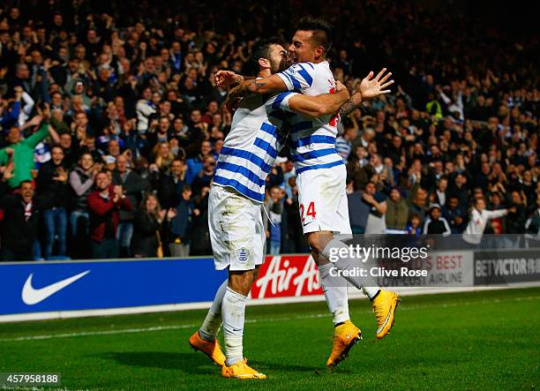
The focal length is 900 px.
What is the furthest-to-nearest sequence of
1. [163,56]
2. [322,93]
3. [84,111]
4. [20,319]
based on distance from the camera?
[163,56] > [84,111] > [20,319] > [322,93]

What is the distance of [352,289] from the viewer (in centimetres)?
1747

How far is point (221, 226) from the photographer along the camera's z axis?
7.20 m

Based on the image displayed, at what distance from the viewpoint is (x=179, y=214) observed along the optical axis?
15.4m

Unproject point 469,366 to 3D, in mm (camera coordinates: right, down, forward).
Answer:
(1660, 1422, 7453)

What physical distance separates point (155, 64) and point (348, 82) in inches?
272

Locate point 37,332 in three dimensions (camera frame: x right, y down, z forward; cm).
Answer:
(-315, 185, 1217)

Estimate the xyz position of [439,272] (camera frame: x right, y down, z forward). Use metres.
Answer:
(3.51, 1.59, 18.53)

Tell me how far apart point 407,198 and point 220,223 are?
12555 millimetres

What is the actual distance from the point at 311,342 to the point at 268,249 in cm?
665

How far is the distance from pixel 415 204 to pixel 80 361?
39.1ft

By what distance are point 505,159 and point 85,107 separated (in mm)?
13075

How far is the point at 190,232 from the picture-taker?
50.8 ft

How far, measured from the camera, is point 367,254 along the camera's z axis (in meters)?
16.3

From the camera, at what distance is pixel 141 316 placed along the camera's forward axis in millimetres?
14172

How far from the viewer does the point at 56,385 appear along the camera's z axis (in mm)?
6828

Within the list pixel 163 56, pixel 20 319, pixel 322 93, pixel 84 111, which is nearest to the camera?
pixel 322 93

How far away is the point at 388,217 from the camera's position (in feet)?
59.0

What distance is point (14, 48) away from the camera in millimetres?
16531

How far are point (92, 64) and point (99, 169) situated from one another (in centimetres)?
424

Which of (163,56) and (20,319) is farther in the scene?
(163,56)

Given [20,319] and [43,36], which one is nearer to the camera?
[20,319]

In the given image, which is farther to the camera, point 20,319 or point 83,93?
point 83,93
